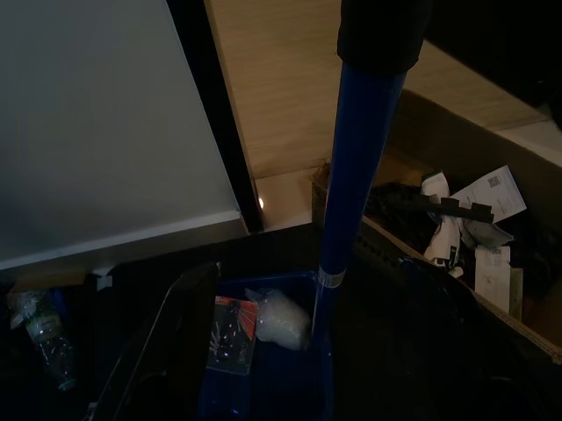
How far is the spot at pixel (483, 261) from me, looking through this camera? Answer in a sentence.
I'd say 588 millimetres.

Depth reading at the spot at pixel (250, 328)? Tell me briefly.
Estimated at 620 millimetres.

Which is nearer in depth, the spot at pixel (145, 198) or the spot at pixel (51, 88)? Answer in a sentence.
The spot at pixel (51, 88) is nearer the lens.

How distant is the spot at pixel (483, 261) from the spot at pixel (467, 210)? Answer in a sentence.
I get 89 millimetres.

Checking: how far is the spot at pixel (467, 210) from my camera right now? Answer in a sentence.
It's 597 millimetres away.

Report the depth value at the spot at pixel (156, 162). Tell me briefly.
Around 511 millimetres.

What distance separates the spot at pixel (150, 178) from the camera? Tell me briefly.
Roughly 538 millimetres from the viewpoint.

